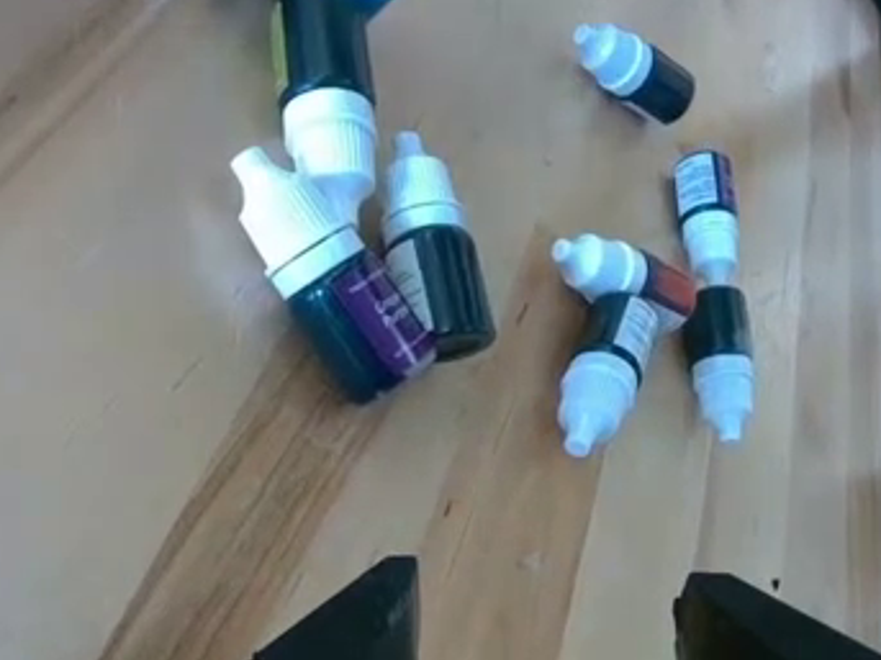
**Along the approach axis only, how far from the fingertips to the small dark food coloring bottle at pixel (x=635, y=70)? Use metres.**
0.118 metres.

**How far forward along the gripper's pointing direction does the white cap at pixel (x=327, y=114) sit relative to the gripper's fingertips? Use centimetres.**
3.9 centimetres.

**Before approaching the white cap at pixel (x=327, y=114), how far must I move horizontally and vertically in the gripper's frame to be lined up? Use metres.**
Left by 0.033 metres, then up by 0.060 metres.

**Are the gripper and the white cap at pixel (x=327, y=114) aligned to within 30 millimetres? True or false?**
False.

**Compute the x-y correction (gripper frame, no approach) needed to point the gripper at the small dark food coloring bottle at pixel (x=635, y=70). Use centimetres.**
Right by 2.6 centimetres, then up by 7.3 centimetres.

